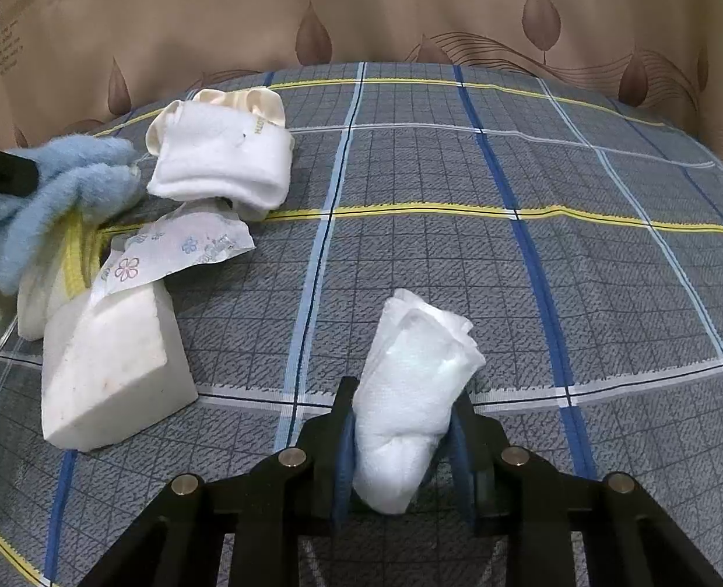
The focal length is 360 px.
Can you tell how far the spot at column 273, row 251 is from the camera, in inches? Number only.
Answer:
7.0
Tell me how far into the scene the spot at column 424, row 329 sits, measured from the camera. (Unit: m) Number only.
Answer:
0.093
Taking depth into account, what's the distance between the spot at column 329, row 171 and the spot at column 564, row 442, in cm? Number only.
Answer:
20.0
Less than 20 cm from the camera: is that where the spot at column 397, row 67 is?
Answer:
nope
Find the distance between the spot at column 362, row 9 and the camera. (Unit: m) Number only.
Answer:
0.298
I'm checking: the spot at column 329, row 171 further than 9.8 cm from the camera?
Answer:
yep
